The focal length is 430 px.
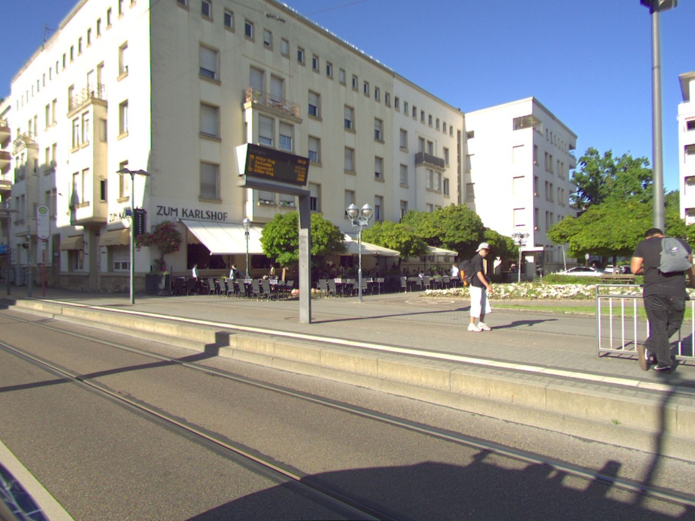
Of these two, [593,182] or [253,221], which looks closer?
[253,221]

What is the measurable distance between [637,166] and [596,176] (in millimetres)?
5702

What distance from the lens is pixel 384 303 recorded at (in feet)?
56.2

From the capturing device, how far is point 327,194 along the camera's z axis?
32.1 m

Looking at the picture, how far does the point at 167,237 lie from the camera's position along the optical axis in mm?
21667

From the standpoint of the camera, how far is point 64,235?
3040cm

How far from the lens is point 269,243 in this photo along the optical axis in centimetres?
2061

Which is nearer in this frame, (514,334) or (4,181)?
(514,334)

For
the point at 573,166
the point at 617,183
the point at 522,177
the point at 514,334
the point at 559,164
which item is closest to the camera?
the point at 514,334

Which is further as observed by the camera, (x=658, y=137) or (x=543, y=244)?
(x=543, y=244)

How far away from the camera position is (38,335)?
32.9 ft

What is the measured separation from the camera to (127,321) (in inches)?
398

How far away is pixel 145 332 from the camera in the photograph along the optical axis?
935cm

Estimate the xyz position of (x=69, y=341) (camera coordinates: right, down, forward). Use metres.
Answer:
(-5.90, 1.67, 9.14)

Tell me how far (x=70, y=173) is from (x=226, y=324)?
27.5m

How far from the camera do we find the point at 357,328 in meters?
8.60

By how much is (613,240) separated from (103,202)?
33.5 metres

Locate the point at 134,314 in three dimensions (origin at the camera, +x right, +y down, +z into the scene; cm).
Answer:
(-547, 136, 1109)

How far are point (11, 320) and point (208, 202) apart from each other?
12.4 meters

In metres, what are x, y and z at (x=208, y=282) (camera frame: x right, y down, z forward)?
(-7.21, 1.10, 22.33)

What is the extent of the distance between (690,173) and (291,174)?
4354cm

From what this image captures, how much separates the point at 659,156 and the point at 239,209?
76.5 ft

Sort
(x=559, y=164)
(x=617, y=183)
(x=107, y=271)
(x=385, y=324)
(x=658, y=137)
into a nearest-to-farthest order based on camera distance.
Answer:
(x=658, y=137) → (x=385, y=324) → (x=107, y=271) → (x=559, y=164) → (x=617, y=183)
